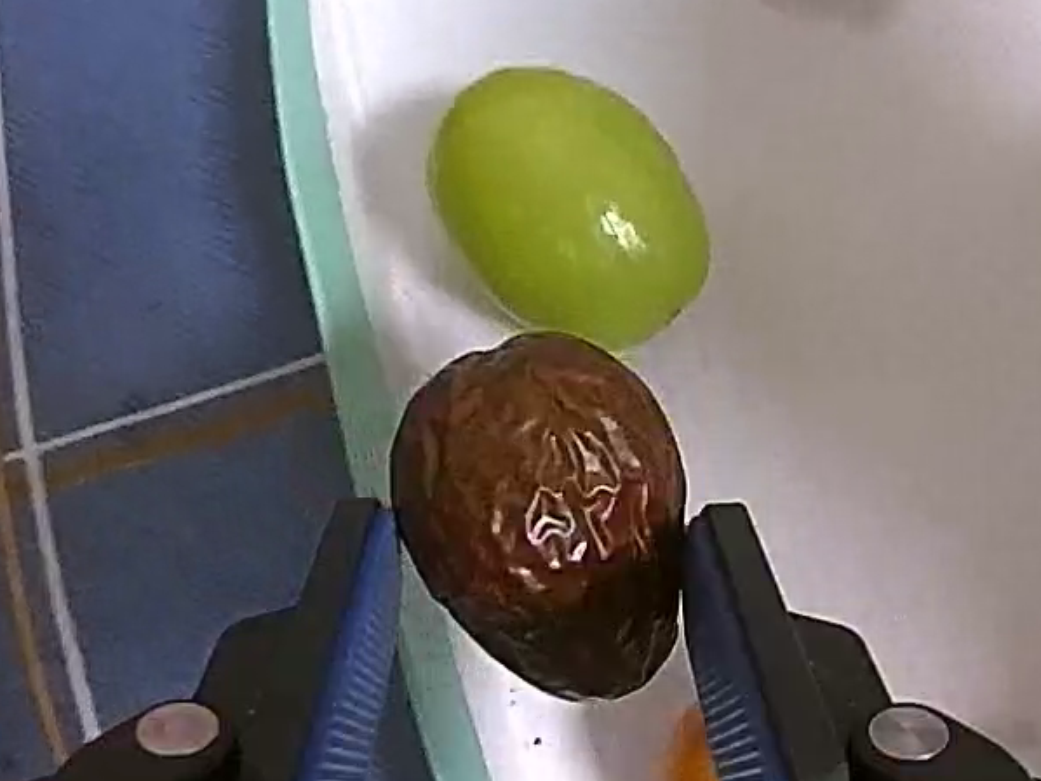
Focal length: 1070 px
- the brown wrinkled fruit @ x=533, y=454 width (real): 33 millimeters
- depth at the brown wrinkled fruit @ x=533, y=454: 115 millimeters
